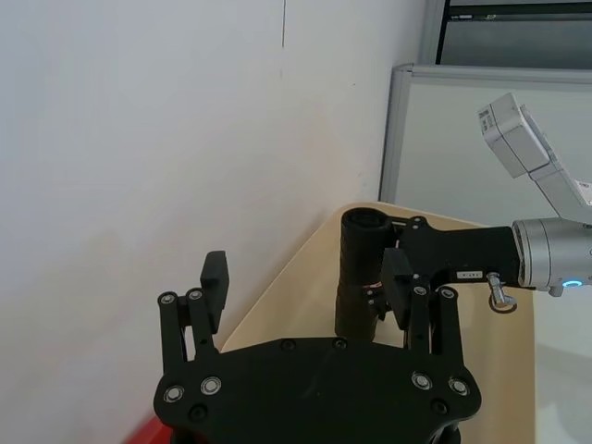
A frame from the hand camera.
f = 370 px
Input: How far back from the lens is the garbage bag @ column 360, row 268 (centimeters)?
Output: Depth: 33.3 cm.
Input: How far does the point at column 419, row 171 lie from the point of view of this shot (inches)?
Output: About 32.1 in from the camera.
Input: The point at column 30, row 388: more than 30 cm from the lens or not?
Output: no
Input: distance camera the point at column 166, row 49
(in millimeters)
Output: I'd say 214 mm.
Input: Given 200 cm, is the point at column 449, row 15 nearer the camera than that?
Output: yes
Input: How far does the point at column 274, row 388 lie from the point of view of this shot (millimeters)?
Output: About 103 mm.
